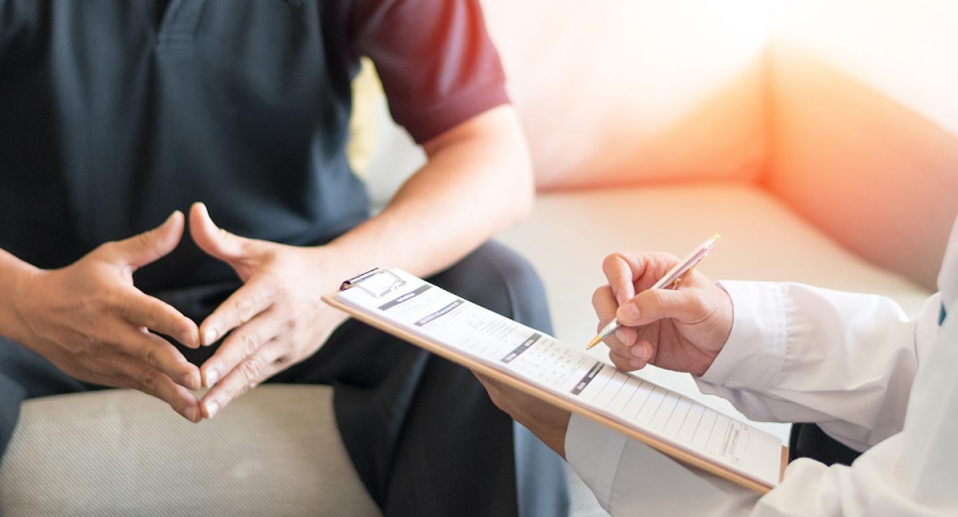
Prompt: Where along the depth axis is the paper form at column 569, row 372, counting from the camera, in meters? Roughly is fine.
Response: About 0.79 m.

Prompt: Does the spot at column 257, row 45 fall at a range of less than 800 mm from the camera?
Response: No.

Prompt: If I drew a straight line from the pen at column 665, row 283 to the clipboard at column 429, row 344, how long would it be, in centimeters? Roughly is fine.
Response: Close to 18 cm.

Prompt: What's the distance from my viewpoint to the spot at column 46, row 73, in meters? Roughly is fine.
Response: Somewhere near 1.02 m.

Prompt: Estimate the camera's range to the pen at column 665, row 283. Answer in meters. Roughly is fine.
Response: 0.85 m or so.

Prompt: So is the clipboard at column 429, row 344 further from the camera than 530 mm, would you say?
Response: Yes.

